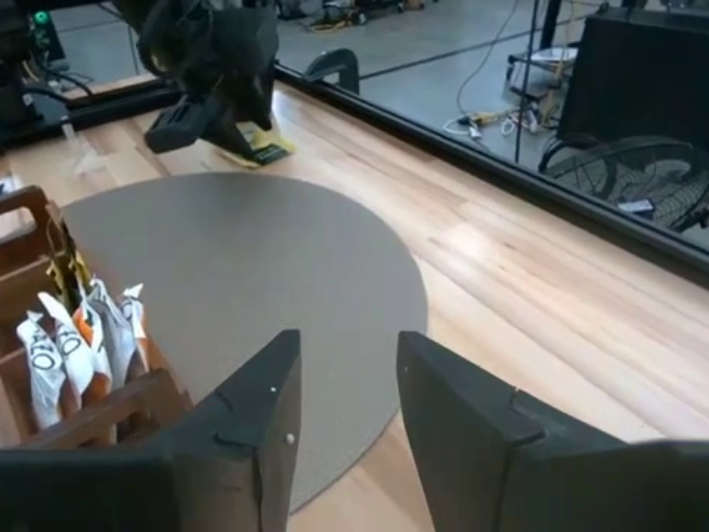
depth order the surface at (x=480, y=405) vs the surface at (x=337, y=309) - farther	surface at (x=337, y=309)
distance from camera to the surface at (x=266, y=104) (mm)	507
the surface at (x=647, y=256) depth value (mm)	380
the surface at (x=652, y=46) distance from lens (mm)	1958
